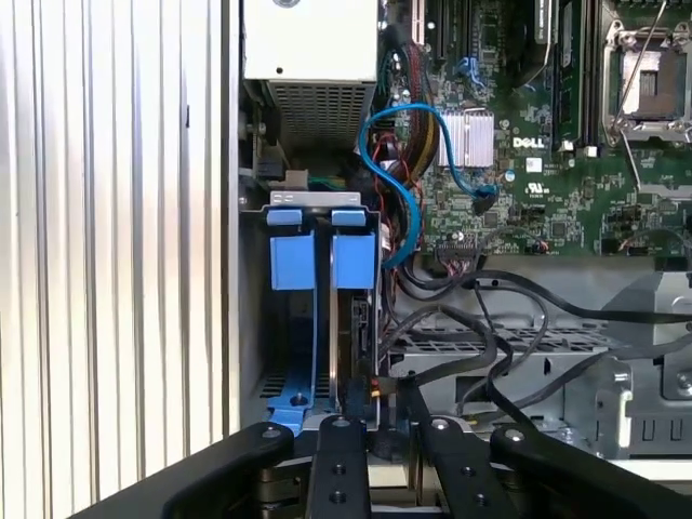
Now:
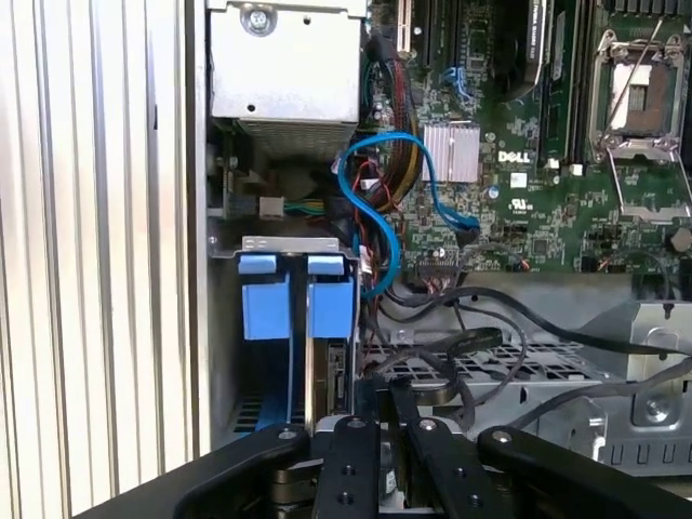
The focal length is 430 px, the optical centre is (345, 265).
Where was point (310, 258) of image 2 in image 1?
[334, 212]
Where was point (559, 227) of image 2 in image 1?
[577, 210]
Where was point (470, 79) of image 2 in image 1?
[483, 70]
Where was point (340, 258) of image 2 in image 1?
[361, 212]
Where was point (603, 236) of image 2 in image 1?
[623, 218]
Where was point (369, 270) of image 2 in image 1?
[388, 247]
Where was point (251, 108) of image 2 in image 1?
[279, 71]
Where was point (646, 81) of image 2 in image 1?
[655, 67]
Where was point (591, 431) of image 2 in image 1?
[618, 388]
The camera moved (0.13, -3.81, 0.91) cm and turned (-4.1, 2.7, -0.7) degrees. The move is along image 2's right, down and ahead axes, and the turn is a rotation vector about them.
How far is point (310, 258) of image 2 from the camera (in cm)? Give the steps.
In image 1: (334, 212)
Lens distortion: small
With the camera's turn undone = (334, 212) rotated by (4.1, -2.7, 0.7) degrees = (314, 180)
Parallax in y = 180 − 258 = -78 px
Pixels from centre = 180 − 265 = -85 px
Depth = (focal length × move down − pixels from centre × move ahead) ÷ parallax = (430 × (-3.81) − (-85) × 0.91) ÷ (-78) = (-1638.3 − (-77.35)) ÷ (-78) = -1560.95 ÷ (-78) = 20.0 cm
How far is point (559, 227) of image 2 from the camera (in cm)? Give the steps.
In image 1: (577, 210)
Lens distortion: small
With the camera's turn undone = (577, 210) rotated by (4.1, -2.7, 0.7) degrees = (555, 183)
Parallax in y = 183 − 227 = -44 px
Pixels from centre = 183 − 265 = -82 px
Depth = (focal length × move down − pixels from centre × move ahead) ÷ parallax = (430 × (-3.81) − (-82) × 0.91) ÷ (-44) = (-1638.3 − (-74.62)) ÷ (-44) = -1563.68 ÷ (-44) = 35.5 cm
